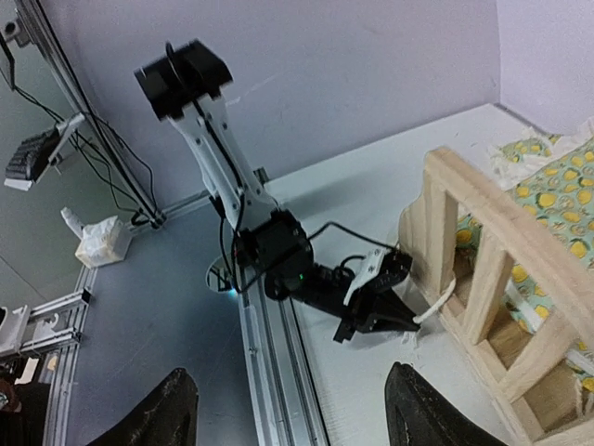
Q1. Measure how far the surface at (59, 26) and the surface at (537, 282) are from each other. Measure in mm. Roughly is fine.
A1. 836 mm

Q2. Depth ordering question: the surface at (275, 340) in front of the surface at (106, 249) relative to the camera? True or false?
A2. true

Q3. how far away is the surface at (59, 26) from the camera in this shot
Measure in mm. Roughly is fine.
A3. 462 mm

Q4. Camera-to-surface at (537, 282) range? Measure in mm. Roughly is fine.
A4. 138 mm

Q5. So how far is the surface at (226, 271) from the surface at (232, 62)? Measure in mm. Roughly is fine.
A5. 439 mm

